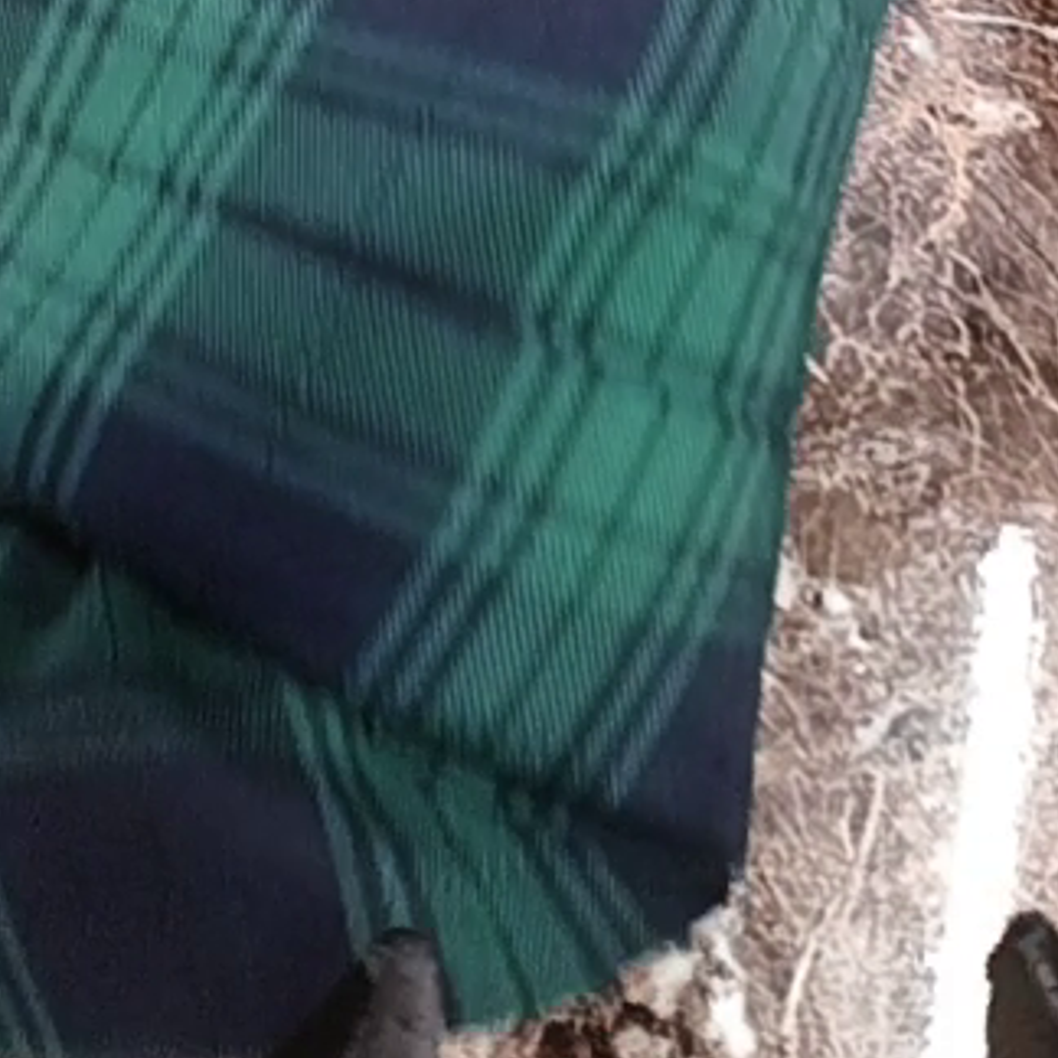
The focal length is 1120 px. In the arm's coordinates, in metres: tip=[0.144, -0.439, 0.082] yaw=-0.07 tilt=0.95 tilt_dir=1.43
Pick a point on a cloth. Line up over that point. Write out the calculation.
Cloth: at (272, 44)
Where the gripper would land: (668, 975)
Offset right in the picture ≈ -0.054 m
Offset up in the picture ≈ 0.099 m
Picture right, in the arm's axes = (cos(yaw), sin(yaw)) = (cos(-0.07), sin(-0.07)) = (0.998, -0.070)
Picture up, in the arm's axes = (-sin(yaw), cos(yaw)) = (0.070, 0.998)
Move = offset right · picture right + offset up · picture up = -0.054 · (0.998, -0.070) + 0.099 · (0.070, 0.998) = (-0.047, 0.103) m
Goal = tip + move = (0.144, -0.439) + (-0.047, 0.103) = (0.097, -0.336) m
Distance to move = √((-0.047)² + 0.103²) = 0.113 m
Already lined up (within 0.02 m)? 0.113 ≥ 0.02, so no
